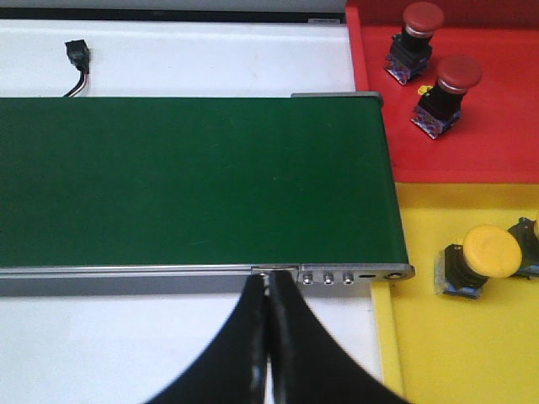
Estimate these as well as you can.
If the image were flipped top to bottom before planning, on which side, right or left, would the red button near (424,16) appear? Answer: Right
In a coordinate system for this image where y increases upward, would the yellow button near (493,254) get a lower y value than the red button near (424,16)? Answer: Yes
